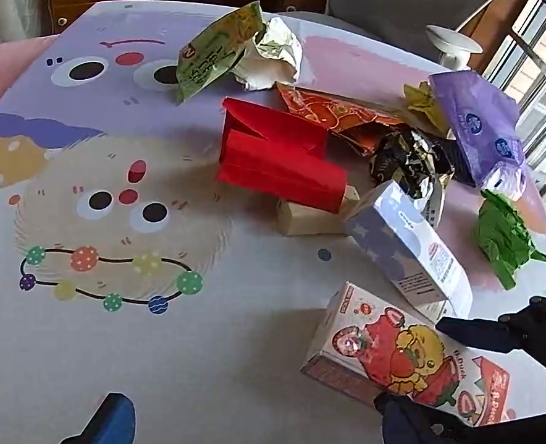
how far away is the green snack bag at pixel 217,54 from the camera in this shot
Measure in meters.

0.34 meters

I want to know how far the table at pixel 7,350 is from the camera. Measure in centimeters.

19 centimeters

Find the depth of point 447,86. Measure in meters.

0.36 meters

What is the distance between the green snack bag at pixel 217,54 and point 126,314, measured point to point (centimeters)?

26 centimeters

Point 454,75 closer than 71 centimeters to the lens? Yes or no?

Yes

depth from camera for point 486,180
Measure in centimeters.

36 centimeters

